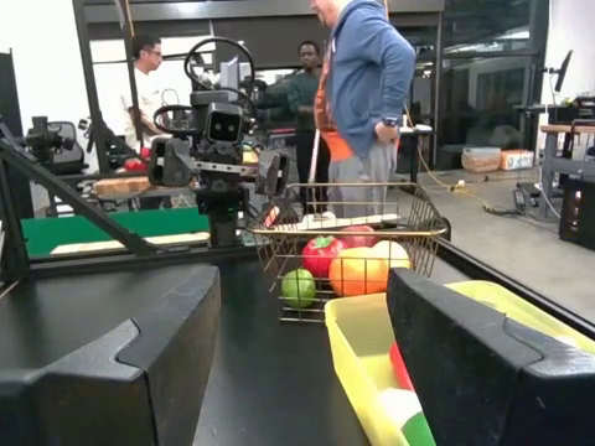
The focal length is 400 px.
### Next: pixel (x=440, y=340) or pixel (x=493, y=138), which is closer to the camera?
pixel (x=440, y=340)

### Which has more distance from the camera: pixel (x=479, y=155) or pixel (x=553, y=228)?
pixel (x=479, y=155)

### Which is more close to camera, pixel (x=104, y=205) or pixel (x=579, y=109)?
pixel (x=104, y=205)

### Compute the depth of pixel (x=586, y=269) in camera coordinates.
2.66 m

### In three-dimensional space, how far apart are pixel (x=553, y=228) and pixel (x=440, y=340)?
3.96 m

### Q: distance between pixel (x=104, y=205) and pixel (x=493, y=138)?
4.92 m

